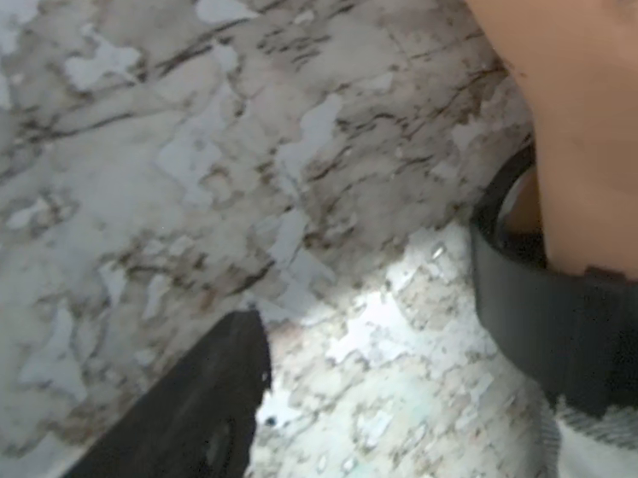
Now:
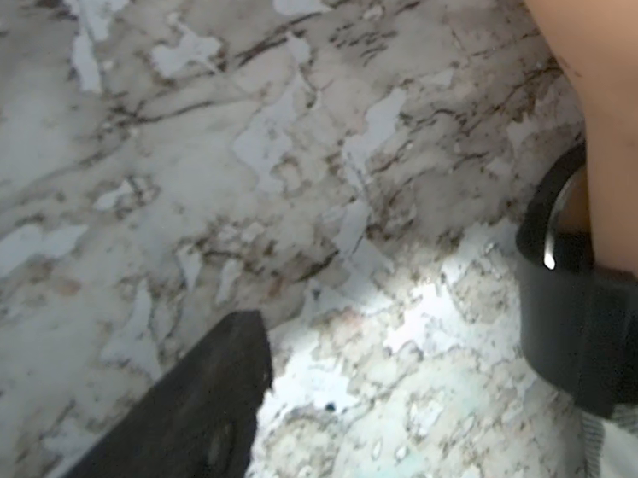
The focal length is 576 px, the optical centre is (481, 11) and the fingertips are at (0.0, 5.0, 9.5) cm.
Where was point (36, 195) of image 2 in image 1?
out of view
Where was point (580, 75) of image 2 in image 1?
[525, 75]
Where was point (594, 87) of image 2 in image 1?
[539, 86]
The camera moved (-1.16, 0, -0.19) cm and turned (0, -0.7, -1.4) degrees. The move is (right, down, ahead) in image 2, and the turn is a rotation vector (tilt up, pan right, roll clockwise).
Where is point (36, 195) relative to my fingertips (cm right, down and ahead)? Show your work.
Same point in image 1: out of view, so can't triangulate
Depth ≈ 8.9 cm
Right of the camera = (x − centre x) × depth ÷ focal length = (36 − 481) × 8.9 ÷ 576 = -6.9 cm
Down from the camera = (y − centre y) × depth ÷ focal length = (195 − 11) × 8.9 ÷ 576 = 2.8 cm
Offset = (right, down, depth) − fingertips = (-6.9, 2.8, 8.9) − (0.0, 5.0, 9.5) = (-6.9, -2.2, -0.6) cm
Between the fingers? no
